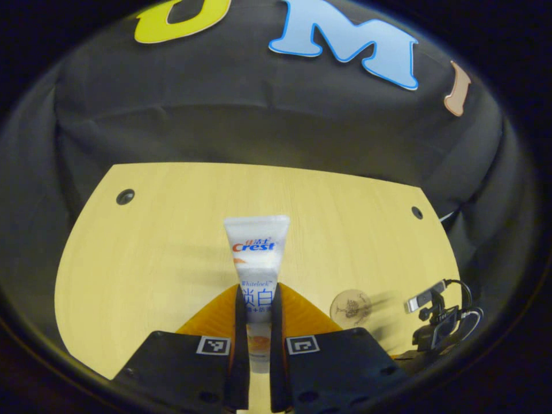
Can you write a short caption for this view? A gripper holds a white tube of Crest toothpaste over a light wooden desk.
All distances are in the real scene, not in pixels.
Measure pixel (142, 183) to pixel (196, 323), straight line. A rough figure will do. 524 millimetres
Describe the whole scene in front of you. My black and orange gripper is closed around a white Crest toothpaste tube over a light wooden desk. A round, coaster-like item and a dark device with cables are to the right on the desk. Behind the desk hangs dark fabric, with large yellow, blue and brownish letters along the top of the view.
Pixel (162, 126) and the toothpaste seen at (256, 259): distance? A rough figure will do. 582 millimetres
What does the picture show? It shows my gripper's jaws around a white Crest tube above a pale wooden desktop, with dark fabric behind it.
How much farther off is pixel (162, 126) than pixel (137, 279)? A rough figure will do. 189 millimetres
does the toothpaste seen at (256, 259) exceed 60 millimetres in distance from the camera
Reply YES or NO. YES
